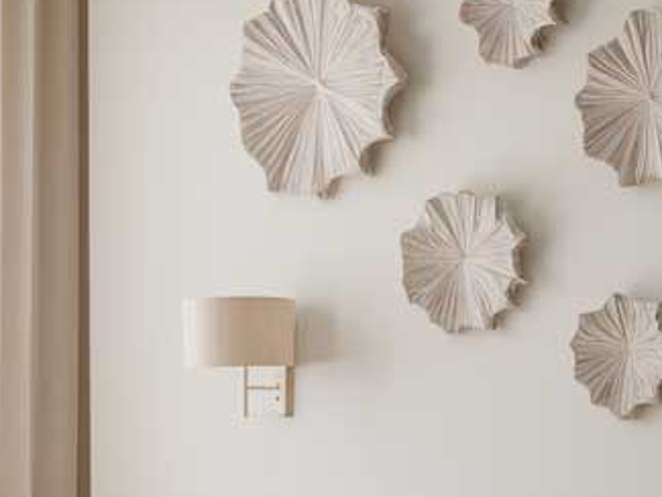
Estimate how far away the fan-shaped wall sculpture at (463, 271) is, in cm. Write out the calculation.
Endpoints: (462, 191), (462, 335)
Physical size ≈ 28.5 cm
Size in pixels = 335 - 191 = 144 px
Focal length ≈ 2280 px
Distance from the camera = focal length * physical size / size in pixels = 2280 * 28.5 / 144 = 451.2 cm
